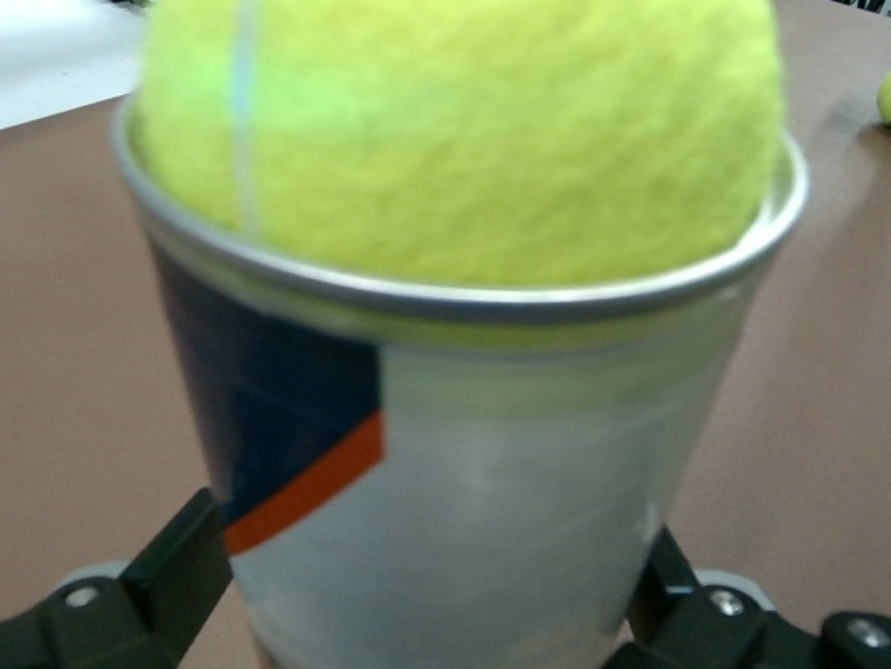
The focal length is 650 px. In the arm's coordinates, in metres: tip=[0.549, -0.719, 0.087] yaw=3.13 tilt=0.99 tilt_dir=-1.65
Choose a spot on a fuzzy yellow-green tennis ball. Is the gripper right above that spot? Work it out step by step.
Fuzzy yellow-green tennis ball: pixel (497, 82)
Spot straight below the gripper: (411, 667)
Gap right in the image ≈ 0.000 m
Gap up in the image ≈ -0.030 m (measured in the arm's xy plane; from this camera angle, the point appears above the landing spot)
Image right, in the arm's axes = (cos(yaw), sin(yaw)) = (cos(3.13), sin(3.13)) = (-1.000, 0.012)
Image up, in the arm's axes = (-sin(yaw), cos(yaw)) = (-0.012, -1.000)
Move = gap right · image right + gap up · image up = 0.000 · (-1.000, 0.012) + (-0.030) · (-0.012, -1.000) = (0.000, 0.030) m
Goal = tip + move = (0.549, -0.719) + (0.000, 0.030) = (0.549, -0.689) m
Distance to move = √(0.000² + 0.030²) = 0.030 m
Lined up (within 0.02 m)? 0.030 ≥ 0.02, so no
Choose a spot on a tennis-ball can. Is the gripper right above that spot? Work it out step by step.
Tennis-ball can: pixel (448, 464)
Spot straight below the gripper: (411, 667)
Gap right in the image ≈ -0.001 m
Gap up in the image ≈ -0.043 m (measured in the arm's xy plane; from this camera angle, the point appears above the landing spot)
Image right, in the arm's axes = (cos(yaw), sin(yaw)) = (cos(3.13), sin(3.13)) = (-1.000, 0.012)
Image up, in the arm's axes = (-sin(yaw), cos(yaw)) = (-0.012, -1.000)
Move = gap right · image right + gap up · image up = -0.001 · (-1.000, 0.012) + (-0.043) · (-0.012, -1.000) = (0.002, 0.043) m
Goal = tip + move = (0.549, -0.719) + (0.002, 0.043) = (0.551, -0.676) m
Distance to move = √(0.002² + 0.043²) = 0.043 m
Lined up (within 0.02 m)? 0.043 ≥ 0.02, so no
